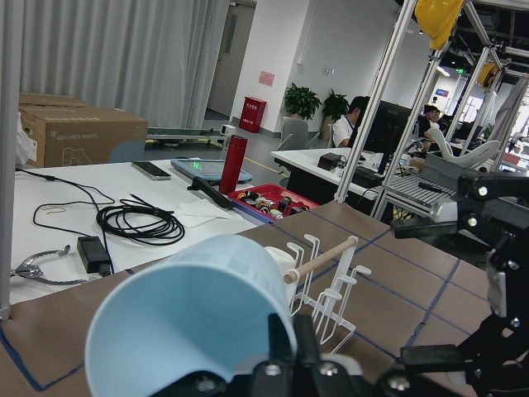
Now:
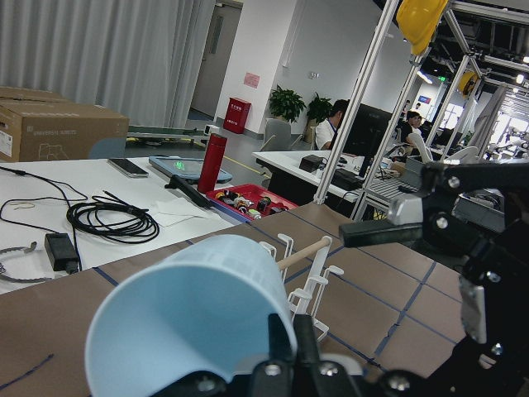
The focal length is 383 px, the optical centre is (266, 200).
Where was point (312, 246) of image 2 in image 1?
[338, 247]
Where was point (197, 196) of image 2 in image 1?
[219, 197]
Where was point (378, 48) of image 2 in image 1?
[398, 44]
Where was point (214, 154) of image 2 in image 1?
[235, 155]
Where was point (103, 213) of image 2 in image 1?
[131, 216]
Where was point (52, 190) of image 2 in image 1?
[81, 194]
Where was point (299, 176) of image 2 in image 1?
[319, 175]
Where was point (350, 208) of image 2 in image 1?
[370, 205]
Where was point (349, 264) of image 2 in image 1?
[375, 263]
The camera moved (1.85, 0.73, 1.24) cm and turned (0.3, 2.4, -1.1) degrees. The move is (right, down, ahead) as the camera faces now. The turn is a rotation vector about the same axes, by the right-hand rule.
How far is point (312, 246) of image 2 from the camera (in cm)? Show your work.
Match in image 1: (338, 247)
Lens distortion: small
With the camera's turn undone = (338, 247) rotated by (-0.3, -2.4, 1.1) degrees = (321, 250)
Disparity in x = 321 - 312 = 9 px, too small to triangulate
Depth by eye ~ 65.1 cm
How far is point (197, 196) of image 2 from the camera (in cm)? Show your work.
Match in image 1: (219, 197)
Lens distortion: small
With the camera's turn undone = (219, 197) rotated by (-0.3, -2.4, 1.1) degrees = (203, 198)
Disparity in x = 203 - 197 = 6 px, too small to triangulate
Depth by eye ~ 130.2 cm
